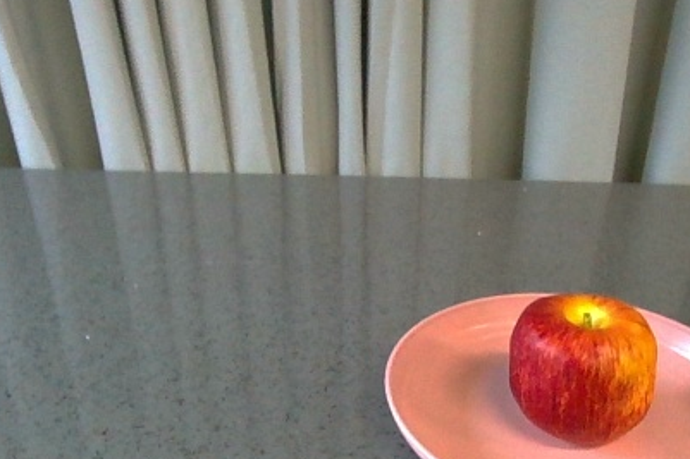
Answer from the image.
Is the apple more than 0.1 metres in width? Yes or no?
=> No
At what distance from the camera does the apple appear (m)? No need to be exact.
=> About 0.31 metres
